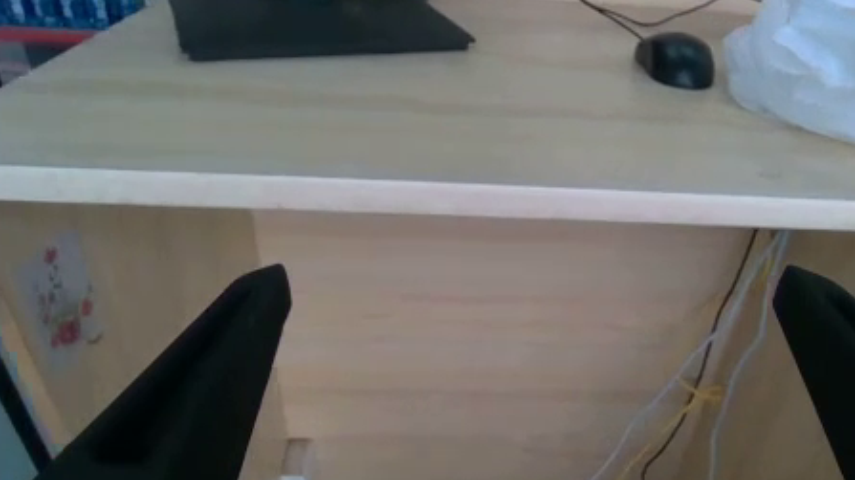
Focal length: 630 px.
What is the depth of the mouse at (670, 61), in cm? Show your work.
Real size ≈ 5.9 cm
Edge pixels: (637, 61), (712, 61)
Size in pixels = 712 − 637 = 75 px
Distance = focal length × real size ÷ size in pixels = 630 × 5.9 ÷ 75 = 49.6 cm
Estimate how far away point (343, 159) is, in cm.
34.7
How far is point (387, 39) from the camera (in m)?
0.50
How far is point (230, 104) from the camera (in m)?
0.39
